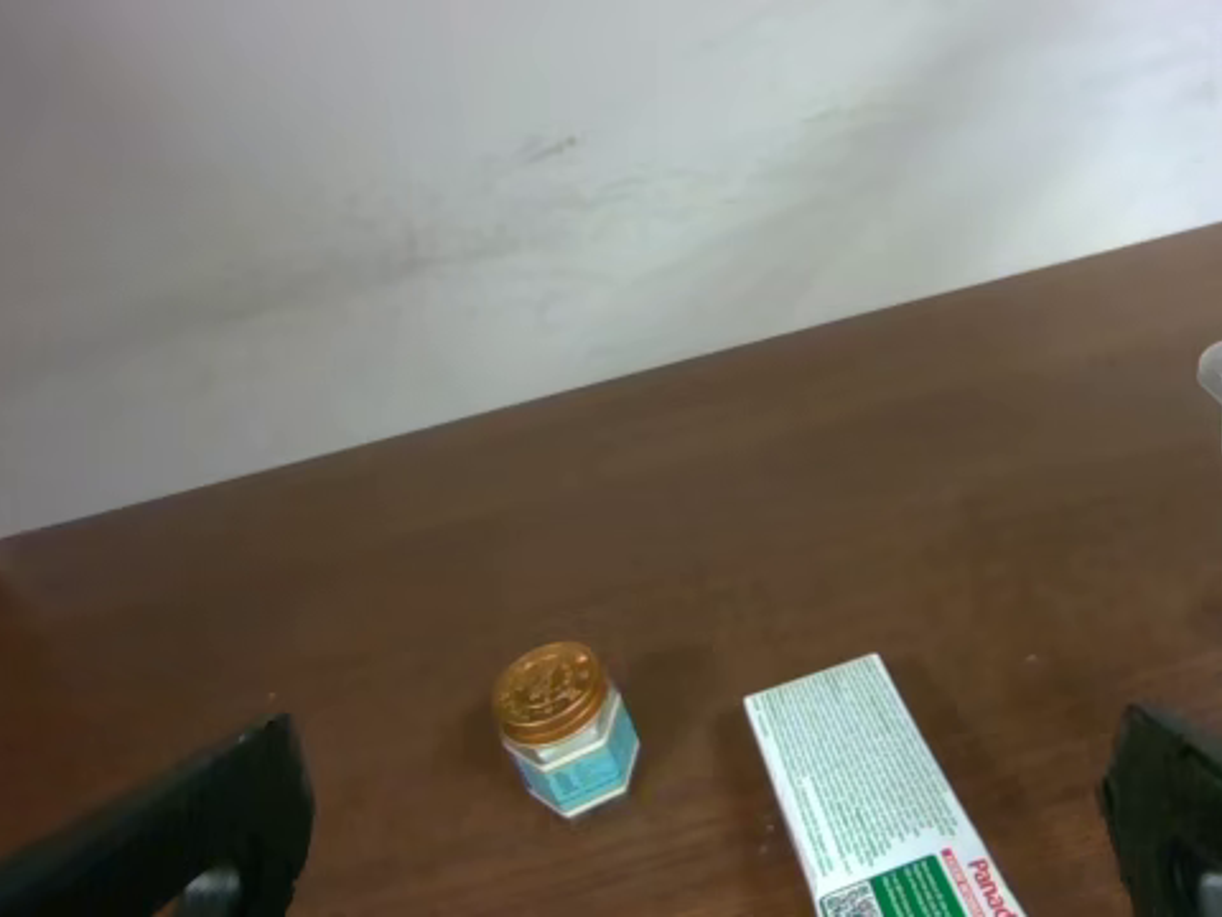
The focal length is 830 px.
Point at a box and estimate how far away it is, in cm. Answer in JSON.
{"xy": [884, 839], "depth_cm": 22.8}
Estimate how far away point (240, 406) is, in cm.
60.9
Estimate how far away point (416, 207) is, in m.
0.549
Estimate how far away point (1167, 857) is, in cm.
8.3
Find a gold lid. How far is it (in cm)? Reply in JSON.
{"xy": [551, 686], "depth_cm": 28.4}
